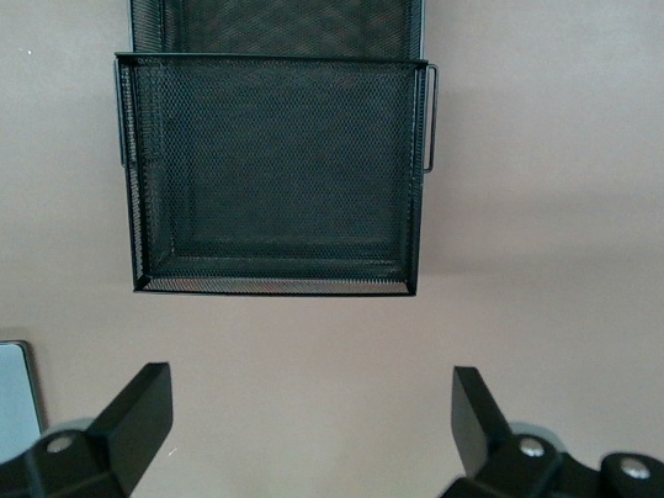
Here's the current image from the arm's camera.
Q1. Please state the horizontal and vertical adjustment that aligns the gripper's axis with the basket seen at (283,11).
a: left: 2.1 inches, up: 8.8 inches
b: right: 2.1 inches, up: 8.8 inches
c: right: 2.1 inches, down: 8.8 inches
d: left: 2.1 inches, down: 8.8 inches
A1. a

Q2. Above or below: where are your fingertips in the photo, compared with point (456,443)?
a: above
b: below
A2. a

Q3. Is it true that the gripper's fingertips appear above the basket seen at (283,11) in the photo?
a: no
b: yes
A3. a

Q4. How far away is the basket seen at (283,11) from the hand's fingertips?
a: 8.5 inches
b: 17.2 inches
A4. b

